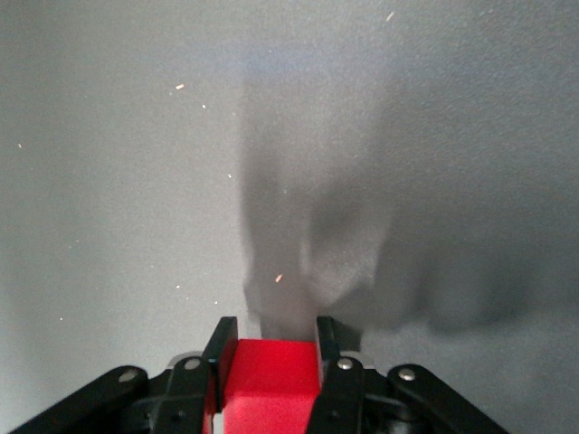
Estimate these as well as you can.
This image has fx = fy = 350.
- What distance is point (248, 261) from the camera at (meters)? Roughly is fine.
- 0.15 m
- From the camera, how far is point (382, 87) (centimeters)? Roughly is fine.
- 11 cm
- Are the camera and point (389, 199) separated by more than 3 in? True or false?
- True
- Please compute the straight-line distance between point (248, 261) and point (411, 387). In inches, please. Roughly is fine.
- 3 in
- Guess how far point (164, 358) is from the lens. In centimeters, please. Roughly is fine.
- 20 cm
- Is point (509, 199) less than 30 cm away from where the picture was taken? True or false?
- True
